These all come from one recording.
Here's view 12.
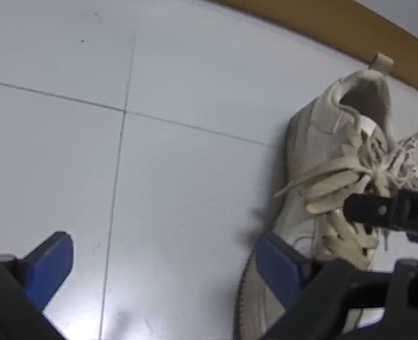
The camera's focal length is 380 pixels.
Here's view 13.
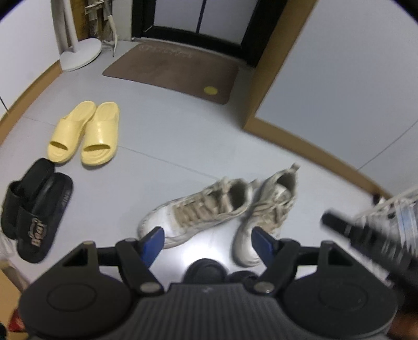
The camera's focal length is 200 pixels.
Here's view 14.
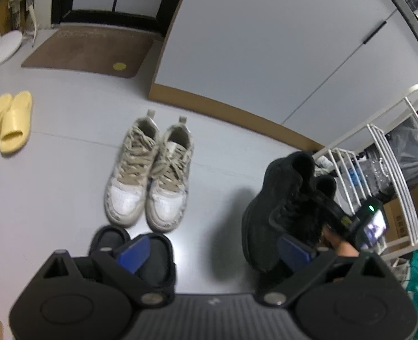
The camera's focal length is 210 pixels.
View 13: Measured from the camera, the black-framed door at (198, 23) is 72.1 cm away.
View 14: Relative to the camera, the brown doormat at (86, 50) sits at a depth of 69.7 cm.
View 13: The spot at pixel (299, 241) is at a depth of 52.1 cm.
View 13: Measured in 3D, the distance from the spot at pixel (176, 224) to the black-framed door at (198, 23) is 95.0 cm.
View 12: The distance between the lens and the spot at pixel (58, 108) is 29.8 cm.
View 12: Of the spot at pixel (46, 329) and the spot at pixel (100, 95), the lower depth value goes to the spot at pixel (46, 329).
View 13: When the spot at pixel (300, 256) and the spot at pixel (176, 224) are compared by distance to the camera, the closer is the spot at pixel (300, 256).
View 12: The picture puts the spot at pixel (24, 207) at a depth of 24.8 cm.
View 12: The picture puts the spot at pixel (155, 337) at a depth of 24.4 cm.
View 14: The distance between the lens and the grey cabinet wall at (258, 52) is 50.5 cm.
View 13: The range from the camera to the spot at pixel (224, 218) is 42.3 cm.
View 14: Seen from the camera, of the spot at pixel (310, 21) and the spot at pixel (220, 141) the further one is the spot at pixel (220, 141).
